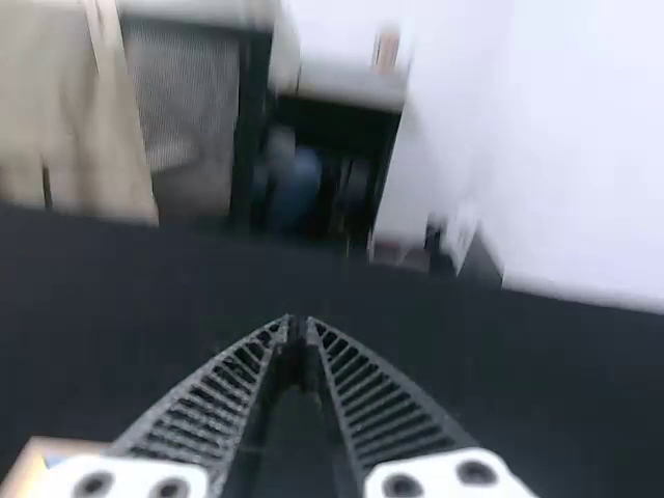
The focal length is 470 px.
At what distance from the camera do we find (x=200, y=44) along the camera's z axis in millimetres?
944

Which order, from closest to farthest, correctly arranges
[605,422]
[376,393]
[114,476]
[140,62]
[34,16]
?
[114,476] → [376,393] → [605,422] → [34,16] → [140,62]

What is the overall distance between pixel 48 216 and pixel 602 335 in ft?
1.88

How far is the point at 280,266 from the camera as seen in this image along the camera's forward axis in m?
0.48

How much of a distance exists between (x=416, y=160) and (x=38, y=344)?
152.3 centimetres

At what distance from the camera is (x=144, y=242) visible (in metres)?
0.49

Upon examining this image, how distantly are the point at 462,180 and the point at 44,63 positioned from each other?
1212mm

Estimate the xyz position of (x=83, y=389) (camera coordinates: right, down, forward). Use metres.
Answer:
(-0.168, 0.103, 0.329)

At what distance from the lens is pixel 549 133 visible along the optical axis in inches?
40.96

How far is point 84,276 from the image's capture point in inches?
16.99

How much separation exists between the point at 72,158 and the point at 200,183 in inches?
13.40

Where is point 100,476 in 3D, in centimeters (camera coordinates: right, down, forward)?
(-3.5, 3.7, 7.4)

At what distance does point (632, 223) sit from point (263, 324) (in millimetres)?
671

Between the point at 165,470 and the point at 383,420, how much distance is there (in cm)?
3.8

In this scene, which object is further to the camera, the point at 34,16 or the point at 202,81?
the point at 202,81

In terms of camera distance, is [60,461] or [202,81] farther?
[202,81]

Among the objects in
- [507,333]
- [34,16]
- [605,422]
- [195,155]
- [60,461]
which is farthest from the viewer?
[195,155]

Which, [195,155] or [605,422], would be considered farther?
[195,155]

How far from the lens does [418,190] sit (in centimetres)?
175.6

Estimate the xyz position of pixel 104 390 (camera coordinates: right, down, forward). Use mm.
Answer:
(-155, 104, 331)

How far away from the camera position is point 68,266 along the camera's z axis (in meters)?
0.44

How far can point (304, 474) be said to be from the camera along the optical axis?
0.29 metres

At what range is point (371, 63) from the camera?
173.6 cm
